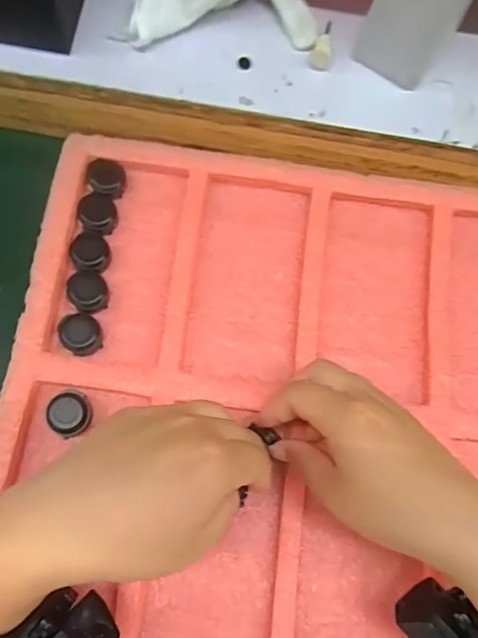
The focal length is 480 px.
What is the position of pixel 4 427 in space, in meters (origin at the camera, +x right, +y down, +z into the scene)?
(-0.153, 0.071, 0.295)

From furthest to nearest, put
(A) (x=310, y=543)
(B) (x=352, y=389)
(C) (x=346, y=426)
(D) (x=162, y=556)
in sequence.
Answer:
1. (A) (x=310, y=543)
2. (B) (x=352, y=389)
3. (C) (x=346, y=426)
4. (D) (x=162, y=556)

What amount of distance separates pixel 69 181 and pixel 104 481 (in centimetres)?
24.4

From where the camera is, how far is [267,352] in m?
0.35

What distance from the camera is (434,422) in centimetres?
33.5

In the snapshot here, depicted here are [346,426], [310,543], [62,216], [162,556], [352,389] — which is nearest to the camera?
[162,556]

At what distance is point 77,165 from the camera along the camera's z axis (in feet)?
1.20

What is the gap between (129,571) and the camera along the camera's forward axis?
203 mm

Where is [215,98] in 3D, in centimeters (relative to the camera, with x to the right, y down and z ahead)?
(-1.8, -15.3, 35.2)

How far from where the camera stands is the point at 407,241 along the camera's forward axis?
1.276ft

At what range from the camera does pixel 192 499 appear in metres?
0.21

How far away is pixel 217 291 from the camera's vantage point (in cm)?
35.8

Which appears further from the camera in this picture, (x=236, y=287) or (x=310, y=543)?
(x=236, y=287)

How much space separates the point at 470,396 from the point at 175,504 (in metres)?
0.25

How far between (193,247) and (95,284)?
7.7 centimetres

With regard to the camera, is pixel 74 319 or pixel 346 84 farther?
pixel 346 84

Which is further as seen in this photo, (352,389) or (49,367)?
(49,367)

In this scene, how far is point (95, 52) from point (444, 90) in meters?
0.25

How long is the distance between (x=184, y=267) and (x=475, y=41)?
0.889 ft

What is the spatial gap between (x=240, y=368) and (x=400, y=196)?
18.6 cm

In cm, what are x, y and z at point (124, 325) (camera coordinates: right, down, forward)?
(-8.4, 0.5, 34.6)

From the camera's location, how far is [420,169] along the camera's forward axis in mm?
387

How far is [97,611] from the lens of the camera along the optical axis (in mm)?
232
